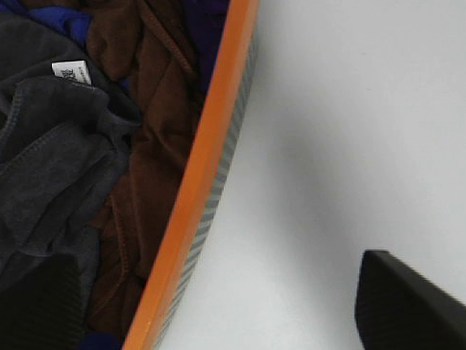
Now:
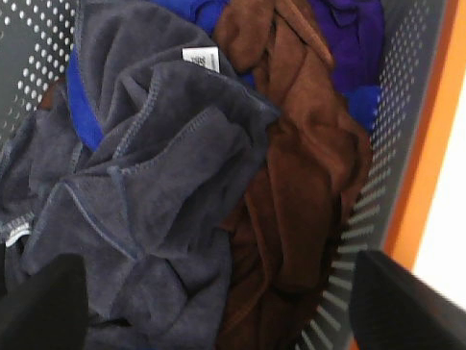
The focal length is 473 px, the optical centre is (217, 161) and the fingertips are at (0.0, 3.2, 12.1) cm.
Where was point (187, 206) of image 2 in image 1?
[49, 211]
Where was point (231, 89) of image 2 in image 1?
[98, 100]
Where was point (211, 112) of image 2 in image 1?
[62, 128]
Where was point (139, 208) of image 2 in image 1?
out of view
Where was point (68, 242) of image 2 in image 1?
out of view
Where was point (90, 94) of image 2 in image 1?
out of view
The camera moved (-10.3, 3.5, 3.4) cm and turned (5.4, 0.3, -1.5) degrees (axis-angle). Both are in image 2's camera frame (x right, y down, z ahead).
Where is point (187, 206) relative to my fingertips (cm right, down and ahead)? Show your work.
Match in image 1: (49, 211)
Lens distortion: small
With the camera's turn undone = (49, 211) rotated by (-5.4, -0.3, 1.5) degrees = (42, 252)
Shift in x = 42 - 187 = -145 px
Pixels from centre = 42 - 217 = -175 px
Depth = (focal length × move right - pixels from centre × move ahead) / shift = (473 × (-10.3) - (-175) × 3.4) / (-145) = (-4871.9 - (-595)) / (-145) = -4276.9 / (-145) = 29.5 cm
Right of the camera = (x - centre x) × depth / focal length = (187 - 217) × 29.5 / 473 = -1.9 cm
Down from the camera = (y - centre y) × depth / focal length = (206 - 161) × 29.5 / 473 = 2.8 cm
Offset = (right, down, depth) - fingertips = (-1.9, 2.8, 29.5) - (0.0, 3.2, 12.1) = (-1.9, -0.4, 17.4) cm
Would closing now pinch that exact spot? no
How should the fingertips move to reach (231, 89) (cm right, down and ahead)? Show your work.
Match in image 1: (98, 100)
Lens distortion: small
With the camera's turn undone = (98, 100) rotated by (-5.4, -0.3, 1.5) degrees = (97, 142)
Shift in x = 97 - 231 = -134 px
Pixels from centre = 97 - 217 = -120 px
Depth = (focal length × move right - pixels from centre × move ahead) / shift = (473 × (-10.3) - (-120) × 3.4) / (-134) = (-4871.9 - (-408)) / (-134) = -4463.9 / (-134) = 33.3 cm
Right of the camera = (x - centre x) × depth / focal length = (231 - 217) × 33.3 / 473 = 1.0 cm
Down from the camera = (y - centre y) × depth / focal length = (89 - 161) × 33.3 / 473 = -5.1 cm
Offset = (right, down, depth) - fingertips = (1.0, -5.1, 33.3) - (0.0, 3.2, 12.1) = (1.0, -8.3, 21.2) cm
Would closing now pinch that exact spot? no
